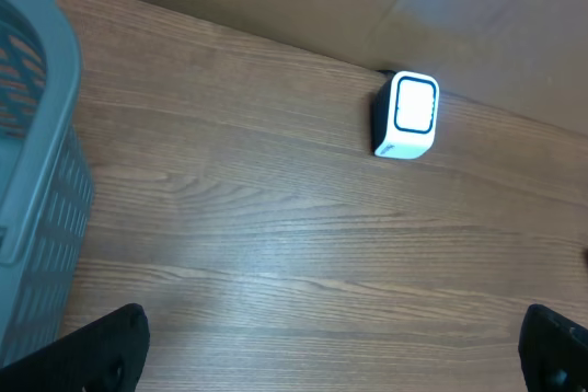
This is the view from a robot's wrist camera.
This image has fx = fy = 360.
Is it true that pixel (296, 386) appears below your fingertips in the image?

Yes.

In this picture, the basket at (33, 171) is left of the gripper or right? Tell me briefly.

From what I can see, left.

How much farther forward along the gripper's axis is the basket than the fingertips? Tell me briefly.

That'd be 4.3 inches.

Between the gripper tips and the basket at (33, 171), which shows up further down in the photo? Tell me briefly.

The gripper tips are further down in the photo.

